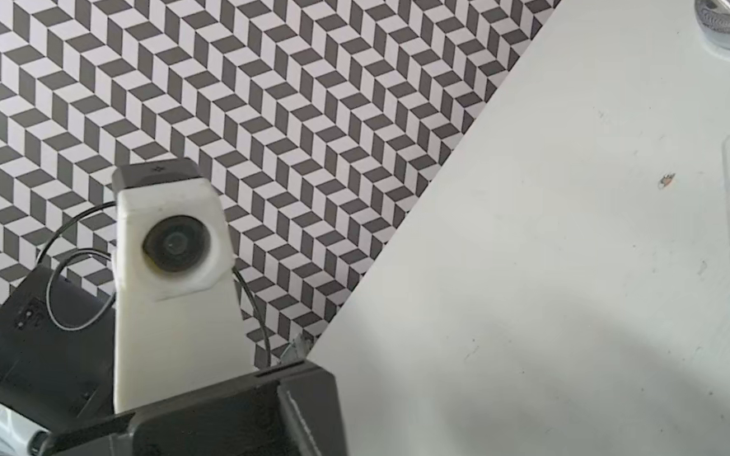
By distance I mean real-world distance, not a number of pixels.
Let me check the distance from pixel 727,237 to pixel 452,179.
335 mm.
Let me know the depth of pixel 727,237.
310 mm.
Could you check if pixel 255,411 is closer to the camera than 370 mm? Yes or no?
Yes.
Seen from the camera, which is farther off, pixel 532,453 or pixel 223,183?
Pixel 223,183.
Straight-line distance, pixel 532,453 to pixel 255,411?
203 mm.
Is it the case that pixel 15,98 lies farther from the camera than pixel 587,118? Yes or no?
Yes.
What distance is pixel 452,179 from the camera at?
626 mm.
